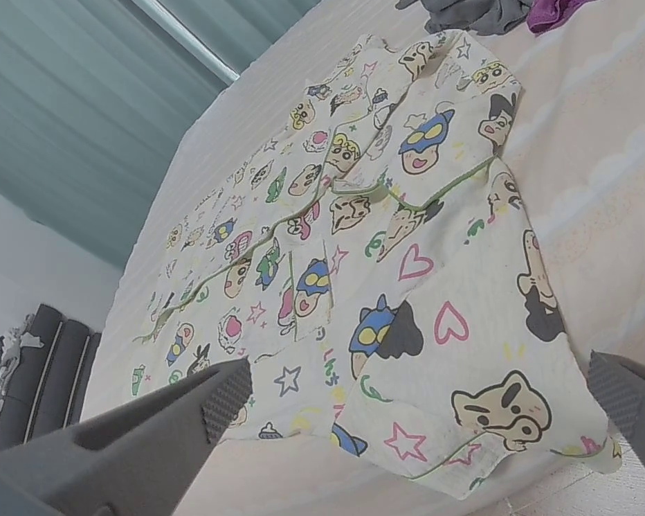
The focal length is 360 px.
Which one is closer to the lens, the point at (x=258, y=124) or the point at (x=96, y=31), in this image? the point at (x=258, y=124)
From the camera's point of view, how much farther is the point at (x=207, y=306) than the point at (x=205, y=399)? around 0.337 metres
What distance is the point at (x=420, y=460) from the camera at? around 0.191 metres
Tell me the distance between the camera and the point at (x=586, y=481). around 0.377 metres
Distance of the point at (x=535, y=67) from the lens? around 0.222 metres
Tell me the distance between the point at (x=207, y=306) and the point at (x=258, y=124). around 0.403 metres
